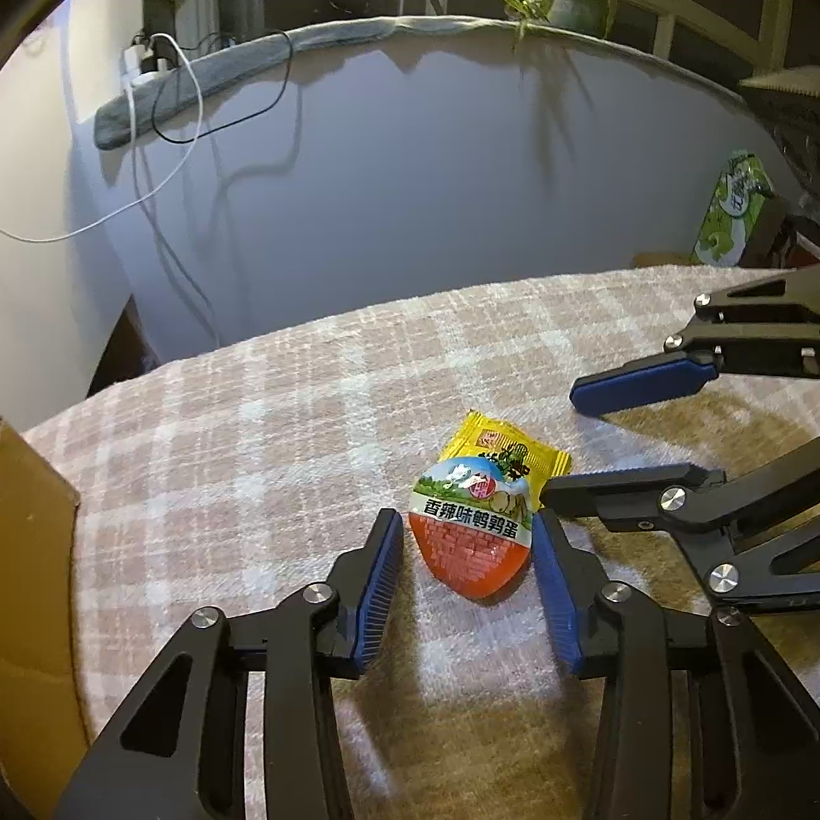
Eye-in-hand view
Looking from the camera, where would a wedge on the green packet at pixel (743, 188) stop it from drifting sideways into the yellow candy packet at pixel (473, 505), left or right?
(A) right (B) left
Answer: B
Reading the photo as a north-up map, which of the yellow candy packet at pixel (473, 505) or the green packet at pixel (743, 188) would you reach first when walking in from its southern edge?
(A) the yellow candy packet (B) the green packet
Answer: A
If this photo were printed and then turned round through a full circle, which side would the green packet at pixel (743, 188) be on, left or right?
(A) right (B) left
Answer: A
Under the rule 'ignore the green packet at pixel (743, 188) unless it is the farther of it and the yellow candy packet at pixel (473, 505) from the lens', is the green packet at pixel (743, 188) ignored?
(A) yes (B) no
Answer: B
